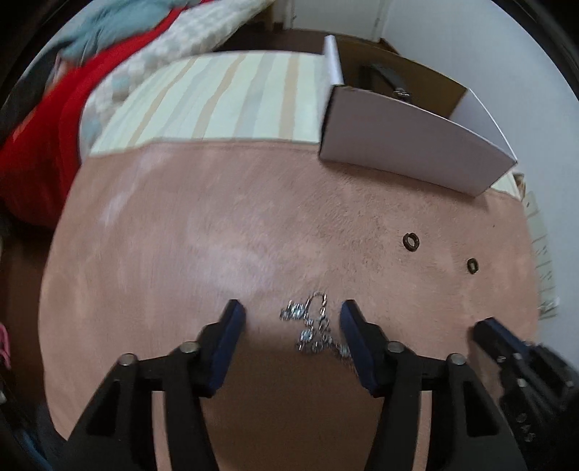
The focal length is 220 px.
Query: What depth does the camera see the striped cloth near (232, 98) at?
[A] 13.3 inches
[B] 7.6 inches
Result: B
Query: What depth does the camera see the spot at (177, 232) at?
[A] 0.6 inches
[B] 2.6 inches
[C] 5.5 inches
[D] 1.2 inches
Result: C
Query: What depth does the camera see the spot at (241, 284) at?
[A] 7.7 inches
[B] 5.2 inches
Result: B
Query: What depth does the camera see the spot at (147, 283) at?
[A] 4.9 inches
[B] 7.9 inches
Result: A
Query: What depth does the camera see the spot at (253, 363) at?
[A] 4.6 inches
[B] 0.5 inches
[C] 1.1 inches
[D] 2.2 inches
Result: A
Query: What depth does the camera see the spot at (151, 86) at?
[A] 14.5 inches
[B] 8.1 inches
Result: B
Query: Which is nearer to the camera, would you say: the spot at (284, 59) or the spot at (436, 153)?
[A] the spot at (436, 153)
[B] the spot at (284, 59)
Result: A
